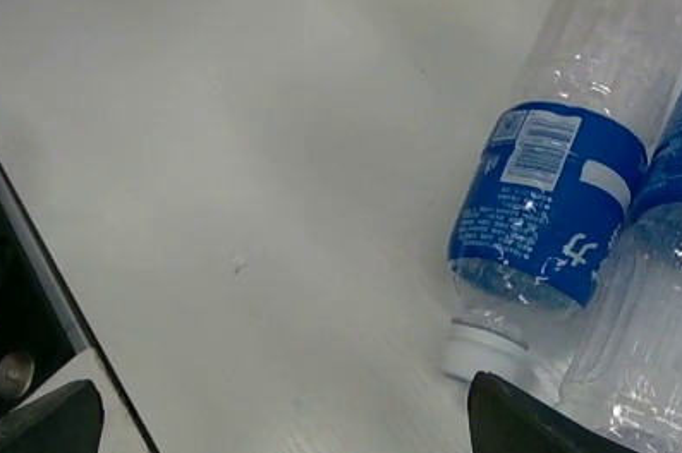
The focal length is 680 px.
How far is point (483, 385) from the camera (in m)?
0.14
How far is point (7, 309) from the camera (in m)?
0.43
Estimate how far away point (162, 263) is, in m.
0.40
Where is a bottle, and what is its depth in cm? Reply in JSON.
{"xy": [566, 155], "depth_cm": 25.4}
